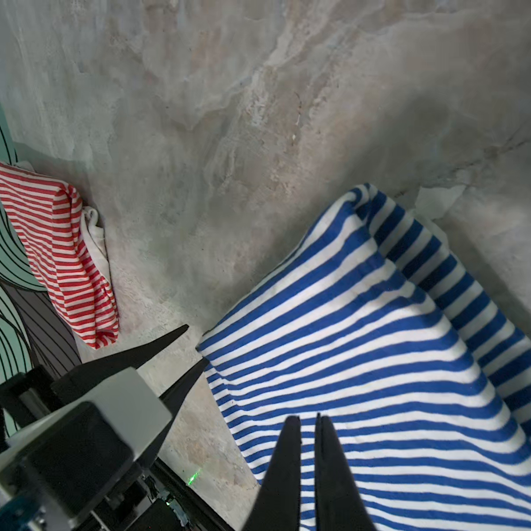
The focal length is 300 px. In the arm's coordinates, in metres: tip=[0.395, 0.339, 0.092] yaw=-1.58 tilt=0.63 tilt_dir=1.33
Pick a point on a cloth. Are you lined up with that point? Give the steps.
Cloth: at (41, 202)
Where the gripper would land if lowered straight down: (374, 340)
Error right in the picture ≈ -0.403 m
Error up in the picture ≈ 0.028 m
Picture right, in the arm's axes = (cos(yaw), sin(yaw)) = (cos(-1.58), sin(-1.58)) = (-0.009, -1.000)
Picture up, in the arm's axes = (-sin(yaw), cos(yaw)) = (1.000, -0.009)
Move = error right × picture right + error up × picture up = -0.403 × (-0.009, -1.000) + 0.028 × (1.000, -0.009) = (0.032, 0.403) m
New position = tip + move = (0.395, 0.339) + (0.032, 0.403) = (0.427, 0.742) m
Distance to move = √(0.032² + 0.403²) = 0.404 m
Lined up (within 0.02 m)? 0.404 ≥ 0.02, so no
